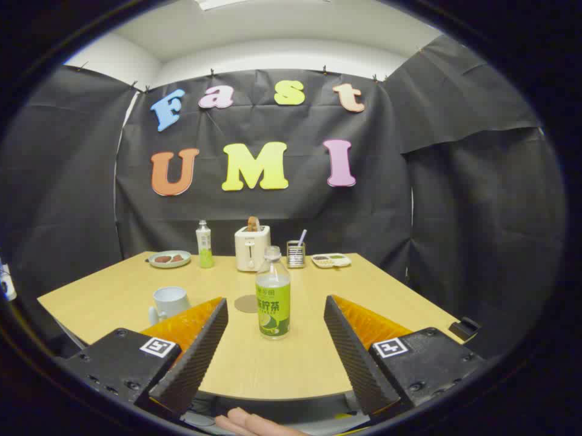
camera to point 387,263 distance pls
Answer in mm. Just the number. 1027
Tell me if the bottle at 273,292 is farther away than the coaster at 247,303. nope
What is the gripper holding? Nothing; its jaws are open.
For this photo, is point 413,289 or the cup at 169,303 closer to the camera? cup at 169,303
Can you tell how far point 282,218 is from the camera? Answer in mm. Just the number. 985
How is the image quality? The scene is evenly lit and fairly clear, with strong fisheye distortion and dark corners.
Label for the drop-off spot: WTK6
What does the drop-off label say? The drop-off label says WTK6.
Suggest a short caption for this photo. Open gripper facing a breakfast table
